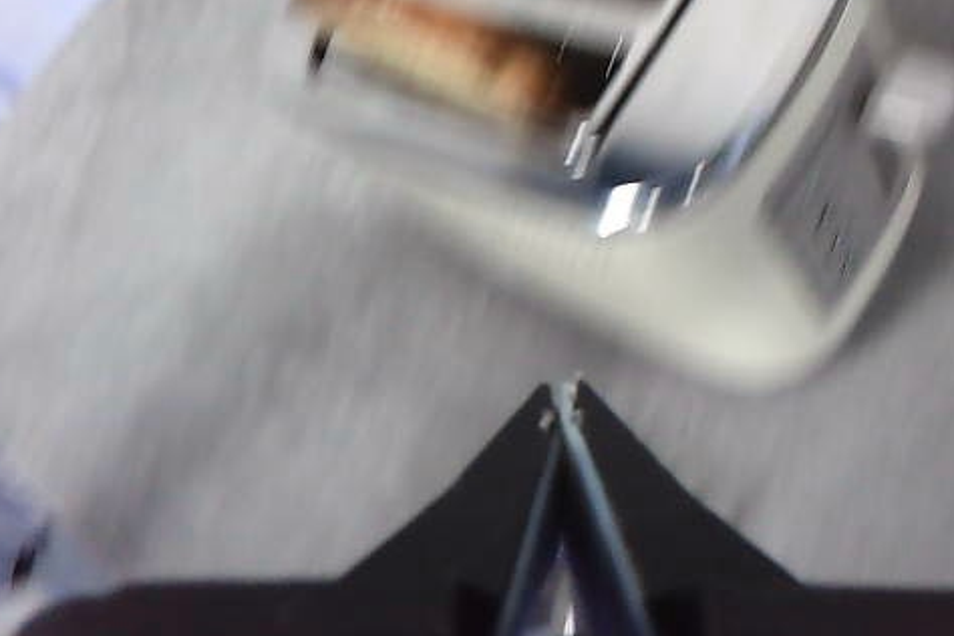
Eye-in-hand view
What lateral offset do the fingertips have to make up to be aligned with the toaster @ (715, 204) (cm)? 4.5 to the right
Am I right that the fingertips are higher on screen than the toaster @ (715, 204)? no
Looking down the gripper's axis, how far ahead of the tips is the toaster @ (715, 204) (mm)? 155
